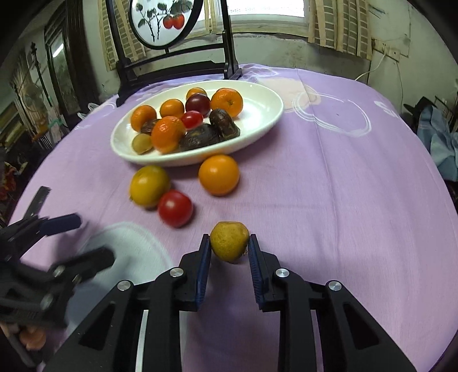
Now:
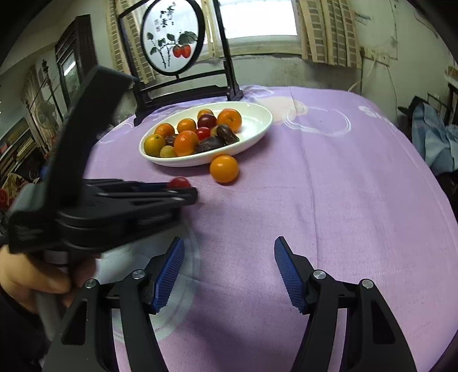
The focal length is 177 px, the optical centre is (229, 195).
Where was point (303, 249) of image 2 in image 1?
hidden
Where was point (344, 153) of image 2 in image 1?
[369, 160]
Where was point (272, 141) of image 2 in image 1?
[282, 135]
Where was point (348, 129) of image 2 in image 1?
[369, 129]
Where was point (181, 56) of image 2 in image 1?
[172, 27]
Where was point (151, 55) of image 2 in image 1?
[139, 28]
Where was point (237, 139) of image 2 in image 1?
[237, 131]
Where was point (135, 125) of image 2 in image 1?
[117, 106]
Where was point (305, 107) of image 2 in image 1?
[317, 95]
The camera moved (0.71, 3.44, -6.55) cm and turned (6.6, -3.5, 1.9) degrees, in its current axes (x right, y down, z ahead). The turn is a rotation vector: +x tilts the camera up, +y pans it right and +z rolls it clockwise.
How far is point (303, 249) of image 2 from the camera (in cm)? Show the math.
Same point in image 1: hidden, so can't triangulate
Depth by eye ≈ 15.0 cm
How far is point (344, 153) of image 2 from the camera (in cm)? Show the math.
Same point in image 1: (369, 160)
Lens distortion: too large to triangulate
Depth by eye ≈ 22.8 cm
